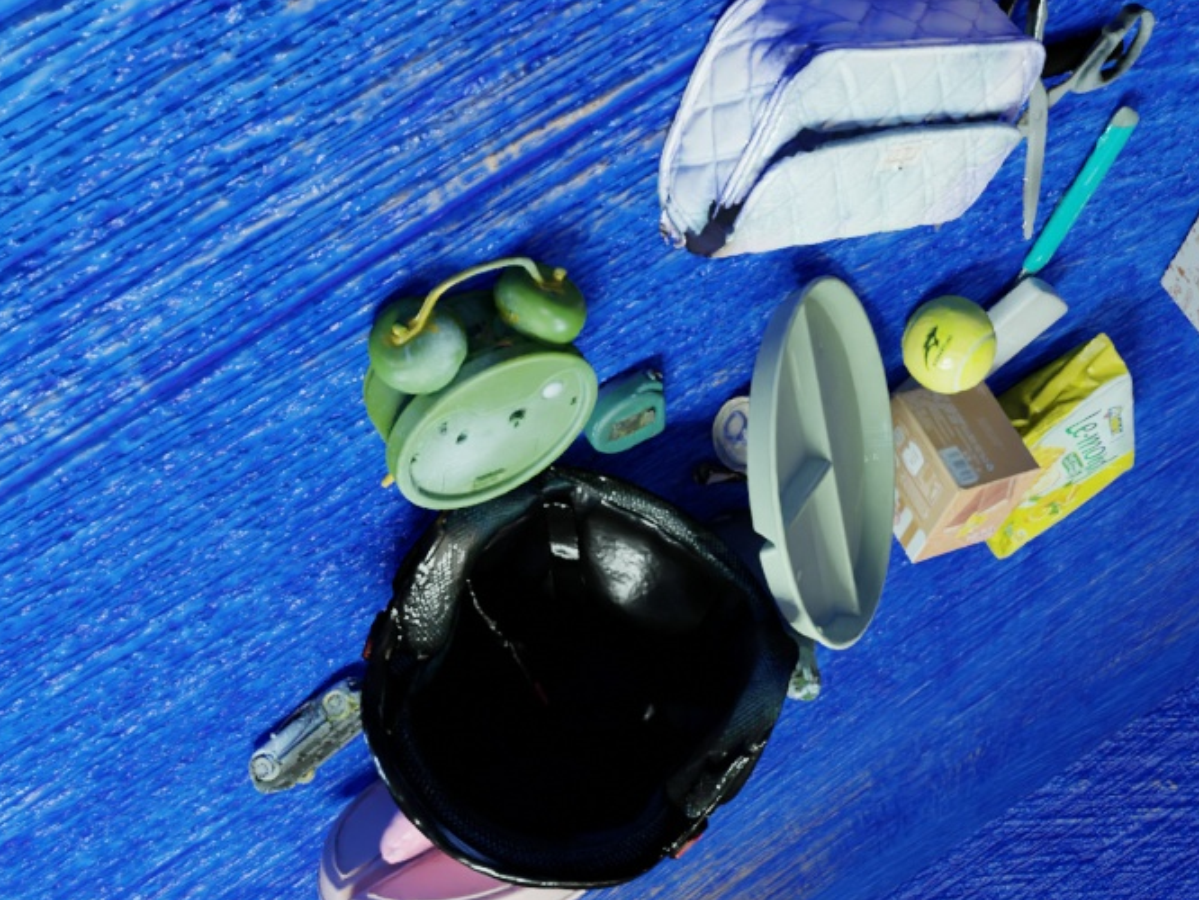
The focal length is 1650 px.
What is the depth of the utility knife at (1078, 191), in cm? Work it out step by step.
Opposite edges: (1132, 107), (1026, 277)
Physical span parallel to the image plane ≈ 13.7 cm
Span in pixels = √((1132 − 1026)² + (277 − 107)²) = 200 px
Depth = focal length × physical span / span in pixels = 1650 × 13.7 / 200 = 113.0 cm
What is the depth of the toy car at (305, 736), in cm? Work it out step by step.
Opposite edges: (257, 789), (359, 688)
Physical span parallel to the image plane ≈ 9.4 cm
Span in pixels = √((359 − 257)² + (789 − 688)²) = 144 px
Depth = focal length × physical span / span in pixels = 1650 × 9.4 / 144 = 107.7 cm
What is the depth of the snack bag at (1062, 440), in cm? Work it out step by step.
Opposite edges: (1105, 334), (998, 558)
Physical span parallel to the image plane ≈ 21.0 cm
Span in pixels = √((1105 − 998)² + (558 − 334)²) = 248 px
Depth = focal length × physical span / span in pixels = 1650 × 21.0 / 248 = 139.7 cm
